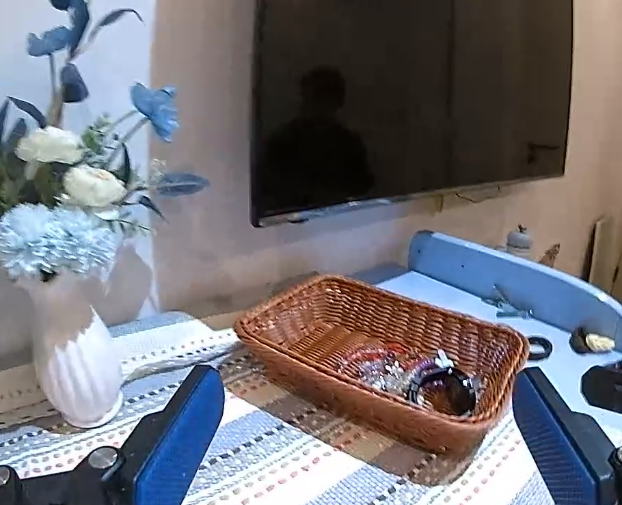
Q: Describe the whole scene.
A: A brown woven basket holding bracelets and similar trinkets sits on a striped woven cloth, between the two jaws of a gripper. A white vase of blue and white flowers stands to the left, and a large dark television is mounted on the wall behind. On the right is a light blue surface with a raised edge and a few small items on it.
Q: Distance of the wall TV seen at (409, 42) from the lens, in meters? Leave out the unit.
A: 0.522
Q: Judging from the image, how far is the brown wicker basket seen at (306, 329) from the wall TV seen at (409, 42), in meters? Leave out the unit.
A: 0.414
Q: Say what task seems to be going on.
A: The gripper seems to be reaching toward the woven basket of trinkets, perhaps to pick something up or tidy items into it.
Q: In this picture, how far from the camera is the spot at pixel (124, 69), in meters? Leave out the unit.
A: 0.405
Q: Which one's further back, the spot at pixel (381, 240) or the brown wicker basket seen at (306, 329)?
A: spot at pixel (381, 240)
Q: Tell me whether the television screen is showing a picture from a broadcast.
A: No, the screen is dark and only shows reflections.
